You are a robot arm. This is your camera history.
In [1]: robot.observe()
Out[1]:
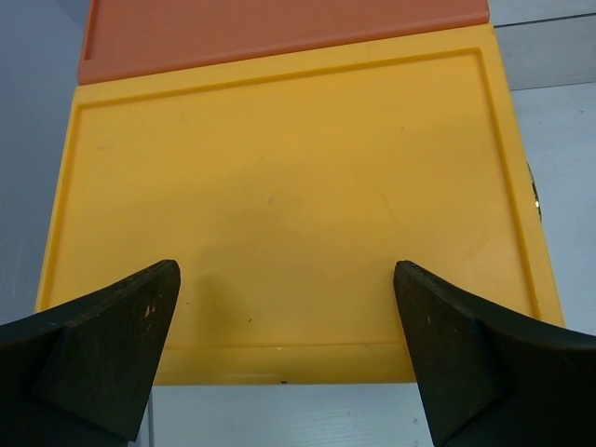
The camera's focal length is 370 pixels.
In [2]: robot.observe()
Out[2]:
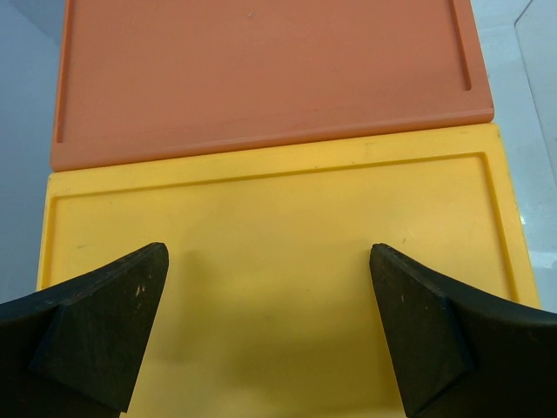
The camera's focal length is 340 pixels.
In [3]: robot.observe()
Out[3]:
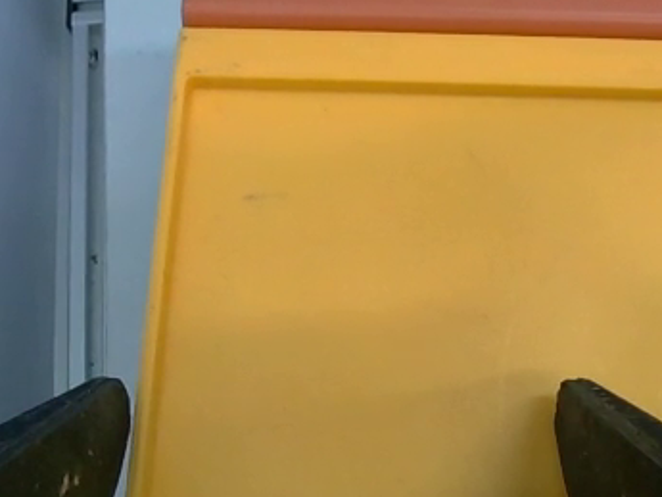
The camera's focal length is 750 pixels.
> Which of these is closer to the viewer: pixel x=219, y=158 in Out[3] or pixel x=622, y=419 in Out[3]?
pixel x=622, y=419 in Out[3]
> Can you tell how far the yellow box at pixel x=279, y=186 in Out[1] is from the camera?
17.5 cm
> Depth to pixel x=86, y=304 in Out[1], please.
9.5 cm
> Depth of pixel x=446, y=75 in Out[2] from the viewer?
16.6 cm
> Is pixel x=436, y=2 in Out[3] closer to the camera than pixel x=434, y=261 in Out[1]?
nope
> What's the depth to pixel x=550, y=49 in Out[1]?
41.2 cm
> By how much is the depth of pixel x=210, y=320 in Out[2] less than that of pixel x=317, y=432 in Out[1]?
18.7 cm
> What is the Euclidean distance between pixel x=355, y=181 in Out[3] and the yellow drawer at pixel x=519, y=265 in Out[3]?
4.0 cm
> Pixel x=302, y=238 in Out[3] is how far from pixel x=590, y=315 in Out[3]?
6.4 cm
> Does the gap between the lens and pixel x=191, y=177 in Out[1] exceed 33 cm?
nope
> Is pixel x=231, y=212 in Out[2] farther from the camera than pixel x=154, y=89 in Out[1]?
nope
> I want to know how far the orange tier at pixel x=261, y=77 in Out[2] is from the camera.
18.1 cm
